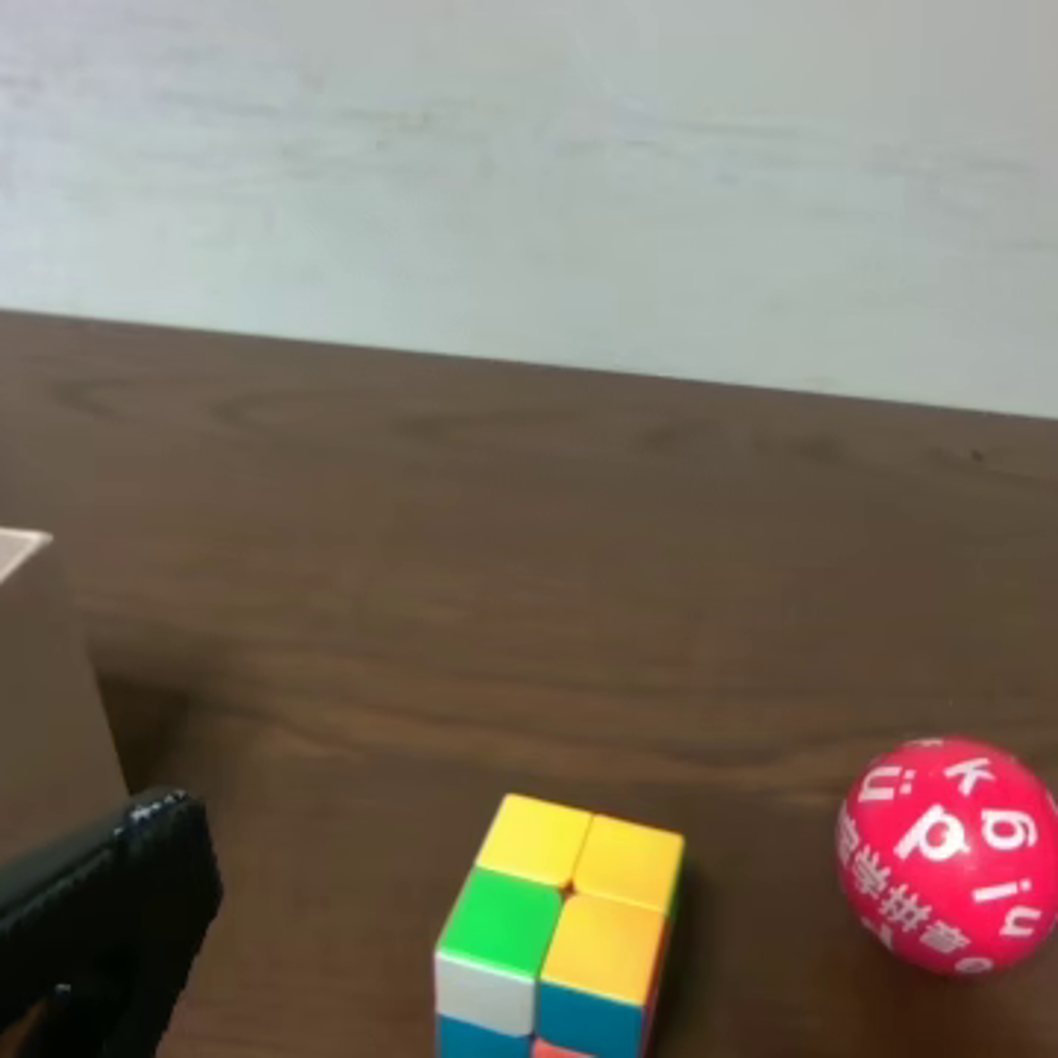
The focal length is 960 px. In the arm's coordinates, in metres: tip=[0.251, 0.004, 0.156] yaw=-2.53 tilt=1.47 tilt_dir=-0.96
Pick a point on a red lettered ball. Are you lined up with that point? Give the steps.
Red lettered ball: at (956, 856)
Spot straight below the gripper: below the image
Gap right in the image ≈ 0.083 m
Gap up in the image ≈ 0.102 m
Image right, in the arm's axes = (cos(yaw), sin(yaw)) = (cos(-2.53), sin(-2.53)) = (-0.819, -0.574)
Image up, in the arm's axes = (-sin(yaw), cos(yaw)) = (0.574, -0.819)
Move = gap right × image right + gap up × image up = 0.083 × (-0.819, -0.574) + 0.102 × (0.574, -0.819) = (-0.009, -0.131) m
Target = tip + move = (0.251, 0.004) + (-0.009, -0.131) = (0.242, -0.127) m
Length of the move = √((-0.009)² + (-0.131)²) = 0.131 m
Lined up (within 0.02 m)? 0.131 ≥ 0.02, so no
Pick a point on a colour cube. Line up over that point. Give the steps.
Colour cube: at (551, 950)
Spot straight below the gripper: below the image
Gap right in the image ≈ -0.017 m
Gap up in the image ≈ 0.071 m
Image right, in the arm's axes = (cos(yaw), sin(yaw)) = (cos(-2.53), sin(-2.53)) = (-0.819, -0.574)
Image up, in the arm's axes = (-sin(yaw), cos(yaw)) = (0.574, -0.819)
Move = gap right × image right + gap up × image up = -0.017 × (-0.819, -0.574) + 0.071 × (0.574, -0.819) = (0.055, -0.048) m
Target = tip + move = (0.251, 0.004) + (0.055, -0.048) = (0.306, -0.044) m
Length of the move = √(0.055² + (-0.048)²) = 0.073 m
Lined up before the move (within 0.02 m)? 0.073 ≥ 0.02, so no
